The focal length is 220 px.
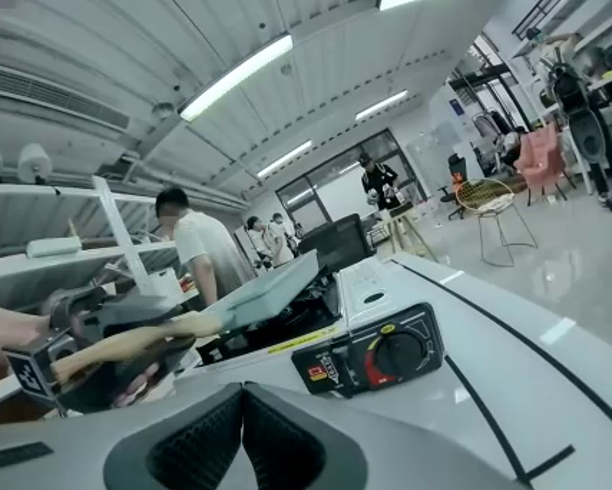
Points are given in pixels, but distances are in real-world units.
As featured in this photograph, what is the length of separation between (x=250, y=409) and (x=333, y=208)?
478.2 centimetres

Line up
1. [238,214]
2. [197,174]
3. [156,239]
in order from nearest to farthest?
[156,239] < [197,174] < [238,214]

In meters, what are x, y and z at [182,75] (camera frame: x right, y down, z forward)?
(-1.018, -1.634, 1.550)

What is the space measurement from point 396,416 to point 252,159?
404.6 cm

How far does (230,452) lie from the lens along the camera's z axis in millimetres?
71

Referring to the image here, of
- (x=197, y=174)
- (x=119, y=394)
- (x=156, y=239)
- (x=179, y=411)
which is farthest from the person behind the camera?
(x=197, y=174)

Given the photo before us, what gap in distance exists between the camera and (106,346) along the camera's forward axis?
0.105 meters

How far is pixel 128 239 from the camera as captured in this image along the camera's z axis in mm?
1008

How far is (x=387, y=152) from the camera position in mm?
4966

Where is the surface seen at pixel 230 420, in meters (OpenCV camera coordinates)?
(-0.030, 0.079, 0.074)

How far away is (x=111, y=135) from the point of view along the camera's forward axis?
1301mm

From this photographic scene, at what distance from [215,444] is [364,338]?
0.495ft

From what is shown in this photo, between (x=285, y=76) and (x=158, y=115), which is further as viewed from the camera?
(x=285, y=76)

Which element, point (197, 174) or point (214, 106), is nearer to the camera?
point (214, 106)

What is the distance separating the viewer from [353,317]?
0.691 ft

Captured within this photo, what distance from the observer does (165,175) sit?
2281 mm

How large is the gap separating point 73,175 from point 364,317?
2363 mm

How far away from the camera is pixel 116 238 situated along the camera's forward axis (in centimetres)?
93.2

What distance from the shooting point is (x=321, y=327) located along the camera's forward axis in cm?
22.0

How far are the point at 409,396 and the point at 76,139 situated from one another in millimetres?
2209

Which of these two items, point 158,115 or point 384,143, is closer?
point 158,115

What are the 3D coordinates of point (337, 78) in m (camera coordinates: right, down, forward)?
(0.602, -2.548, 3.045)

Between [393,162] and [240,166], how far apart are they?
3.474 meters
